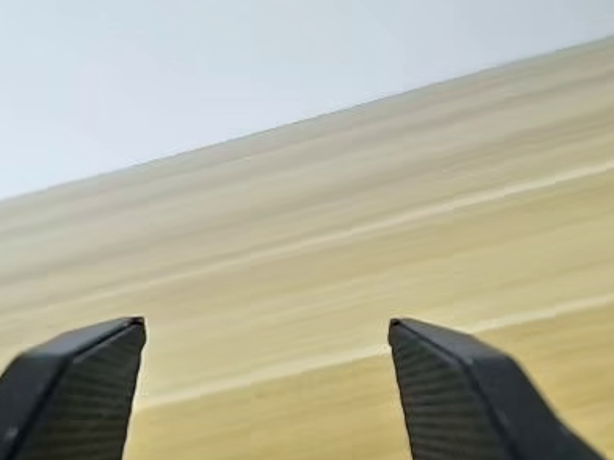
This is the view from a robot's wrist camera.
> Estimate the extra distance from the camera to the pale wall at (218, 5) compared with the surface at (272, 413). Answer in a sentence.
Subtracting the depth of the surface at (272, 413) from that of the pale wall at (218, 5) gives 13.2 inches.
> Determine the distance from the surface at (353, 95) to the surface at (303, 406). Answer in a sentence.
The surface at (353, 95) and the surface at (303, 406) sit about 17.7 inches from each other.
